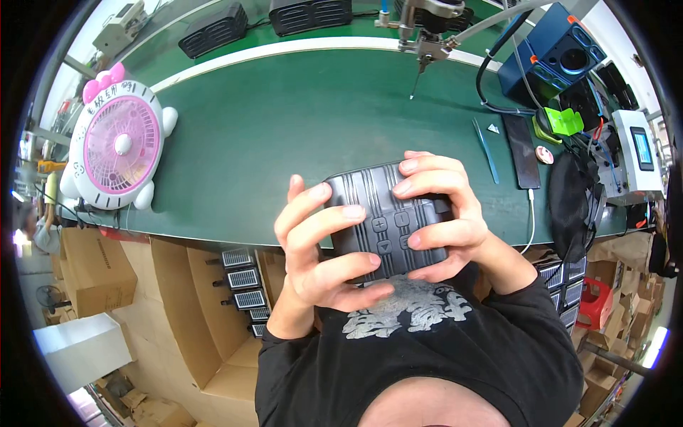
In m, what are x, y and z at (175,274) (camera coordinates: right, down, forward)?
(-0.597, 0.208, 0.556)

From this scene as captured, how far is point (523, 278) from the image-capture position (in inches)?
9.46

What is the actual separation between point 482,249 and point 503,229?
0.523 feet

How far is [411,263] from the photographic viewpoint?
0.514ft

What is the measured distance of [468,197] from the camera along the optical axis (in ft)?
0.48

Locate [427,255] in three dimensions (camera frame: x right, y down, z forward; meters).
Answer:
(0.059, 0.032, 0.156)

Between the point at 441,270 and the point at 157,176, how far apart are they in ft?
1.85

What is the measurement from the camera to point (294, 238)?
13.6cm

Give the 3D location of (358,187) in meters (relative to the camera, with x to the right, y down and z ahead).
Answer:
(0.006, -0.019, 0.161)

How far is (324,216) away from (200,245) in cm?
86.2

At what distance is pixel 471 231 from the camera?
133mm

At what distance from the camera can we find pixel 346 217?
0.417 ft

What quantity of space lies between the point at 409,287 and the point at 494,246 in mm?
187

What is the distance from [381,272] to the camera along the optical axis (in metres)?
0.16

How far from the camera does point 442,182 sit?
0.14 meters

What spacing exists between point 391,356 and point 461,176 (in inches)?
7.87

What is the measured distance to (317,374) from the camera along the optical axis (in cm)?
20.6

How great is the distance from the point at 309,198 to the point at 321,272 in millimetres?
46
